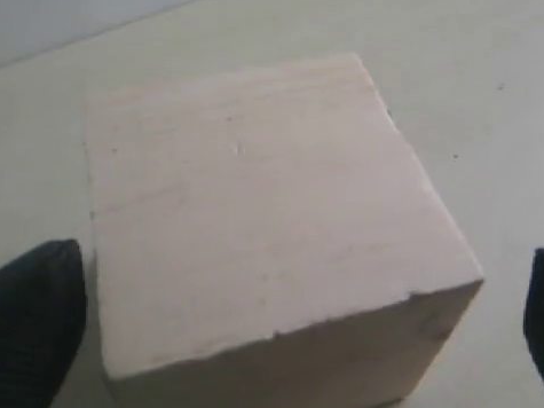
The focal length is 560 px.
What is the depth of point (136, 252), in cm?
11.4
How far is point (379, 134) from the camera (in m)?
0.144
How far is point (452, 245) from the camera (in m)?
0.123
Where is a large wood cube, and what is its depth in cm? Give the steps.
Location: (290, 272)
Edge pixels: (99, 278), (452, 220)
Size in pixels = √((452 − 99)² + (278 − 220)²) = 358 px
Actual size ≈ 7.6 cm
Distance = focal length × actual size ÷ size in pixels = 560 × 7.6 ÷ 358 = 11.9 cm
